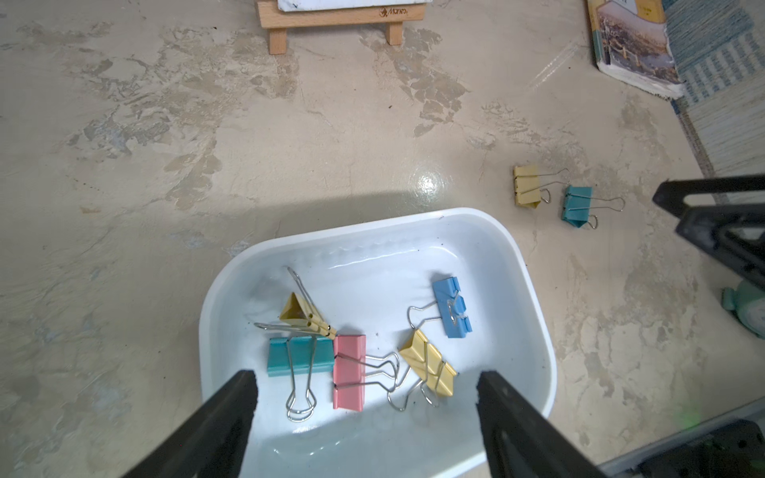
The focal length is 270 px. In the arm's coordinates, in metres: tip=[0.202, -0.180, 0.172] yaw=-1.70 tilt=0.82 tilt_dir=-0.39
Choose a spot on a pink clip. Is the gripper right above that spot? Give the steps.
Pink clip: at (349, 344)
Spot straight below the gripper: (325, 350)
Error right in the picture ≈ 0.020 m
Error up in the picture ≈ 0.005 m
Picture right, in the arm's axes = (cos(yaw), sin(yaw)) = (cos(-1.70), sin(-1.70)) = (-0.129, -0.992)
Picture up, in the arm's axes = (-sin(yaw), cos(yaw)) = (0.992, -0.129)
Move = error right × picture right + error up × picture up = 0.020 × (-0.129, -0.992) + 0.005 × (0.992, -0.129) = (0.002, -0.020) m
Target = tip + move = (0.202, -0.180) + (0.002, -0.020) = (0.204, -0.200) m
Distance to move = √(0.002² + (-0.020)²) = 0.02010 m
Lined up (within 0.02 m)? 0.02010 ≥ 0.02, so no
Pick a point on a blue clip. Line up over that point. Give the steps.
Blue clip: at (450, 301)
Spot straight below the gripper: (325, 350)
Error right in the picture ≈ 0.113 m
Error up in the picture ≈ 0.038 m
Picture right, in the arm's axes = (cos(yaw), sin(yaw)) = (cos(-1.70), sin(-1.70)) = (-0.129, -0.992)
Picture up, in the arm's axes = (-sin(yaw), cos(yaw)) = (0.992, -0.129)
Move = error right × picture right + error up × picture up = 0.113 × (-0.129, -0.992) + 0.038 × (0.992, -0.129) = (0.023, -0.117) m
Target = tip + move = (0.202, -0.180) + (0.023, -0.117) = (0.225, -0.297) m
Distance to move = √(0.023² + (-0.117)²) = 0.119 m
Lined up already (within 0.02 m)? 0.119 ≥ 0.02, so no
